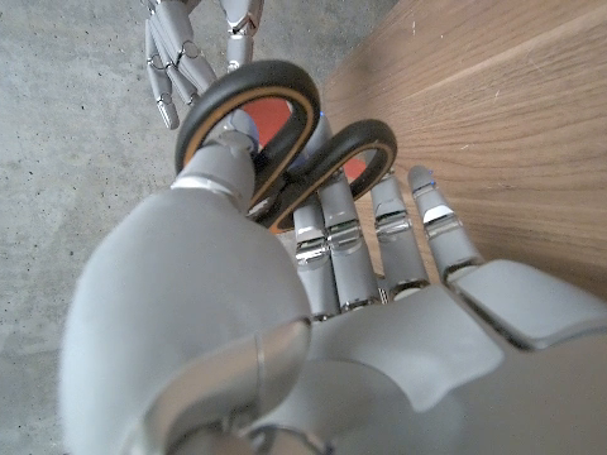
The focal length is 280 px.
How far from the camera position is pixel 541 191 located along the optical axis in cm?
18.5

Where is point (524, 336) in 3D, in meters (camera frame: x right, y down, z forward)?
(0.045, 0.021, 0.054)

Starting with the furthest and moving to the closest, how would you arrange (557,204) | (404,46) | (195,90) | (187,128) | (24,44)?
1. (24,44)
2. (404,46)
3. (195,90)
4. (557,204)
5. (187,128)

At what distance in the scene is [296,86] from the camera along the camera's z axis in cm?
8.0

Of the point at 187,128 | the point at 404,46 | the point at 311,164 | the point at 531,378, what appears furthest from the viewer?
the point at 404,46

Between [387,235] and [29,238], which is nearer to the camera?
[387,235]

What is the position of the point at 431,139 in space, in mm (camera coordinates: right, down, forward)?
(136, -85, 291)

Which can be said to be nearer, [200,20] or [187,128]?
[187,128]

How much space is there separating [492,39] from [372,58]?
0.21m

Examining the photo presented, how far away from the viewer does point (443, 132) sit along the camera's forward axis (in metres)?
0.28

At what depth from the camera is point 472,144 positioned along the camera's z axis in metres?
0.24

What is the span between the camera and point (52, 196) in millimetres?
721

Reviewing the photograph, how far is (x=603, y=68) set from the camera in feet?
0.50

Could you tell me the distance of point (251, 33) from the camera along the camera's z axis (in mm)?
273

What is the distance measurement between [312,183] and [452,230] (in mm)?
56

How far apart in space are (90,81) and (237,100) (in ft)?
2.79

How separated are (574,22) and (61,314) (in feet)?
3.36

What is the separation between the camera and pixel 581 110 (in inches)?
6.40

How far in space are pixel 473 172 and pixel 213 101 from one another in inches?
9.41

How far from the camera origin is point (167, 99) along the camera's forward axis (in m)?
0.30

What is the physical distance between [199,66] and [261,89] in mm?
221

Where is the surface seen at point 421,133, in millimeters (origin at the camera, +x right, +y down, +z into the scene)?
(132, -96, 307)

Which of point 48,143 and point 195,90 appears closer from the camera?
point 195,90
